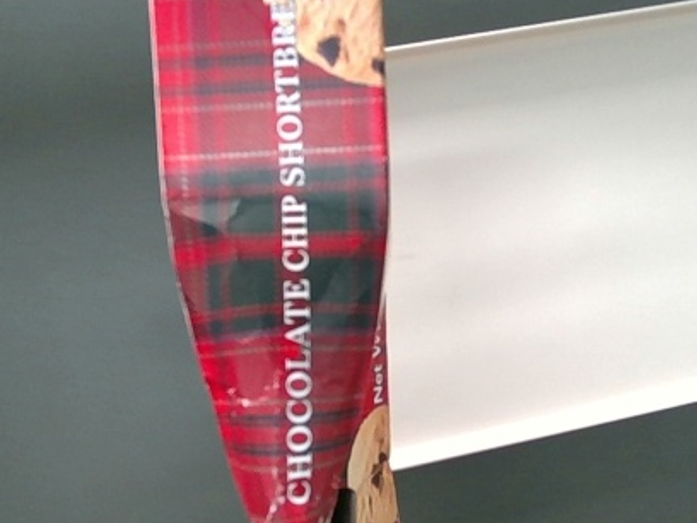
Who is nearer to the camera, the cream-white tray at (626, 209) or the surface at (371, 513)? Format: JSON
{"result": "surface at (371, 513)"}
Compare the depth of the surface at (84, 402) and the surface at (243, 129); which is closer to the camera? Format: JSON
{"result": "surface at (243, 129)"}
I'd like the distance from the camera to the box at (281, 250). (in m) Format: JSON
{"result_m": 0.087}
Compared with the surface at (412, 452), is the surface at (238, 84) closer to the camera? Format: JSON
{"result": true}
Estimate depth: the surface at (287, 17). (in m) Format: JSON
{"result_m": 0.089}
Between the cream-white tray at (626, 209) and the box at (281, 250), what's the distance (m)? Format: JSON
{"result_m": 0.375}
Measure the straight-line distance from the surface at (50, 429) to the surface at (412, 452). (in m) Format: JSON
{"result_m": 0.217}
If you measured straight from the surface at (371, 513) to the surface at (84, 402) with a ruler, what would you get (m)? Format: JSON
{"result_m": 0.280}
